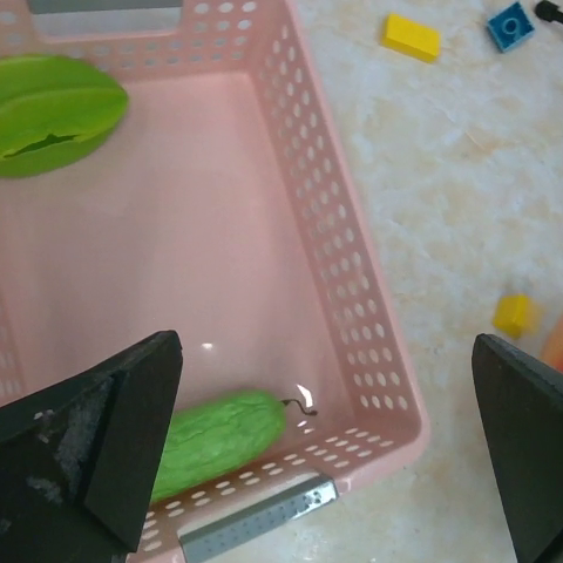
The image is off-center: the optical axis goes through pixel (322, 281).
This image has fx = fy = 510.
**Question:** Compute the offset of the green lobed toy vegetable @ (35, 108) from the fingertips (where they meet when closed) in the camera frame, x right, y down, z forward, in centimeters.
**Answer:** (-15.7, -11.4, 12.5)

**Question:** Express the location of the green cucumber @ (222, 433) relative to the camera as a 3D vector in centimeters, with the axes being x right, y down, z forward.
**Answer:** (-5.6, 8.5, 28.4)

